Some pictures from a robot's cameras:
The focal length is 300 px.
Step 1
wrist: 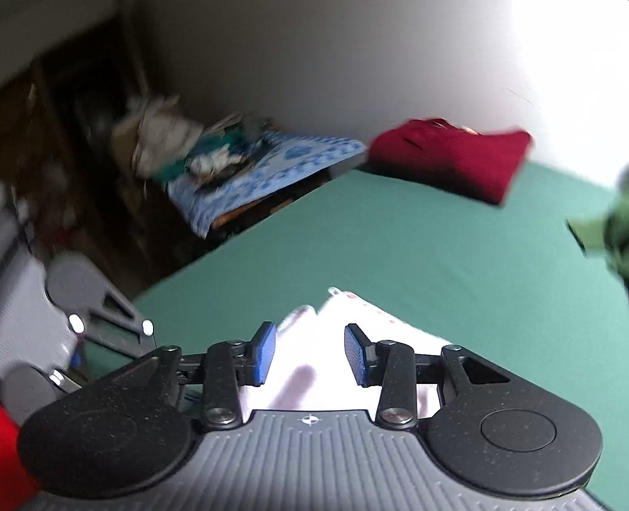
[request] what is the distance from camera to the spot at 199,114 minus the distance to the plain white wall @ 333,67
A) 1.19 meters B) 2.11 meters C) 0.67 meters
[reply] C)
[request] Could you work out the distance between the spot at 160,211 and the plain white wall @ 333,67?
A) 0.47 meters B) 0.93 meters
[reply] B)
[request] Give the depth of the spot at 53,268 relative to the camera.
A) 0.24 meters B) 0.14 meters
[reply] B)
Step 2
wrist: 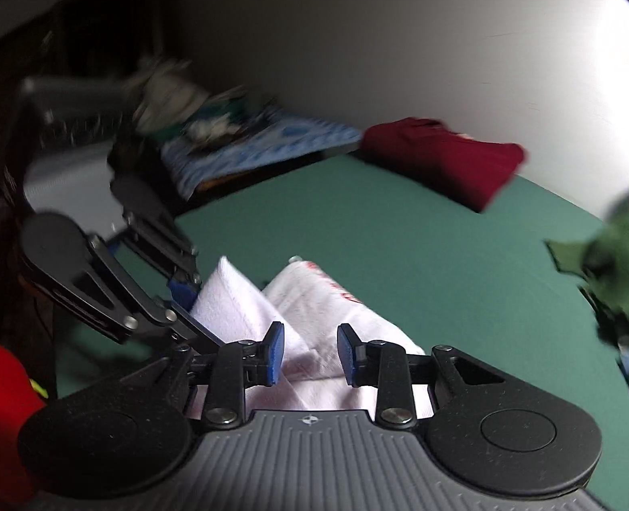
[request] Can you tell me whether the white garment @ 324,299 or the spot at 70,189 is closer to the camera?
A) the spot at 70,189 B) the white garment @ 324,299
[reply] A)
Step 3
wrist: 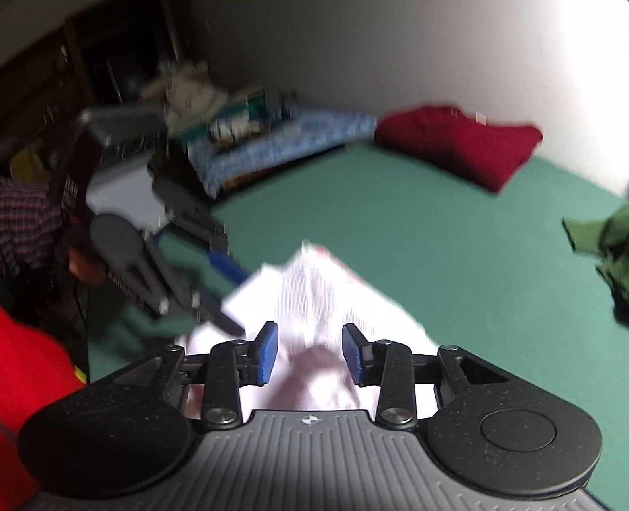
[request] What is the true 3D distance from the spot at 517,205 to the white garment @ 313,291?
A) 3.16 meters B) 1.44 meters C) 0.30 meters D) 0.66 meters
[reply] C)
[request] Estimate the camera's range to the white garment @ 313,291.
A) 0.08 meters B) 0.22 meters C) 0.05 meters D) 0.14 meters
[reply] B)
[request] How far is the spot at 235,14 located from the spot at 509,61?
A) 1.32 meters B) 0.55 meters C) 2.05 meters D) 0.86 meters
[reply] A)
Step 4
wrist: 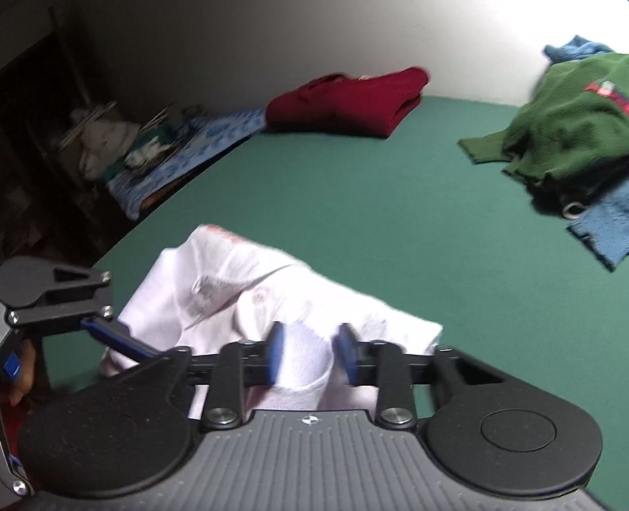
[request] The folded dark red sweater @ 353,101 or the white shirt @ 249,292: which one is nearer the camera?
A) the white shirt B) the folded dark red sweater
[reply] A)
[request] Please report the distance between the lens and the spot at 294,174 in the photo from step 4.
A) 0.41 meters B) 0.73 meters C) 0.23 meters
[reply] A)
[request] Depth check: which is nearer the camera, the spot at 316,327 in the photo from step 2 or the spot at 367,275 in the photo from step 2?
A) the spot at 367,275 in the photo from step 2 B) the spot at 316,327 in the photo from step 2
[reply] B)
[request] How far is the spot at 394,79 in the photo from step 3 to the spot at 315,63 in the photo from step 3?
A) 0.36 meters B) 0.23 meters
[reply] A)
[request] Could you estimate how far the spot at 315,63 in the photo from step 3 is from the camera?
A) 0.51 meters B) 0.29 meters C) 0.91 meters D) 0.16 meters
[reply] C)
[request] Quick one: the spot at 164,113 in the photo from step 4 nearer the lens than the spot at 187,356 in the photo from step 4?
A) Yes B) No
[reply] B)
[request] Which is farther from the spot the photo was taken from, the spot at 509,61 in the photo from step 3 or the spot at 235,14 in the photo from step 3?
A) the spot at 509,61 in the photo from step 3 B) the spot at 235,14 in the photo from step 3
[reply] B)
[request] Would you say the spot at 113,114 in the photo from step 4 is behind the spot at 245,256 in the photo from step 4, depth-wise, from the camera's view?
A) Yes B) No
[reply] A)
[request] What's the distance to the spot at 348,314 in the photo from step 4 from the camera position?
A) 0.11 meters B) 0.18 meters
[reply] B)
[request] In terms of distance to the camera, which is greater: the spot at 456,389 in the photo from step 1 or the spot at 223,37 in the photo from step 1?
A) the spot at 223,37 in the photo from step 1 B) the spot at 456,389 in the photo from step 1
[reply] A)
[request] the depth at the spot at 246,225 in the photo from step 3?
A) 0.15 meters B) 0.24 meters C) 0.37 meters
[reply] C)
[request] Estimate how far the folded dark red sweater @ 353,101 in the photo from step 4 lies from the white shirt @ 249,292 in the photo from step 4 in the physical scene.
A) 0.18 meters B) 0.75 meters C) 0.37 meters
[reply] C)
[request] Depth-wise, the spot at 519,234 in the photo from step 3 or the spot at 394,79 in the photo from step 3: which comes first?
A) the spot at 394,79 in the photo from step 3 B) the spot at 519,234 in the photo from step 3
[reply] B)
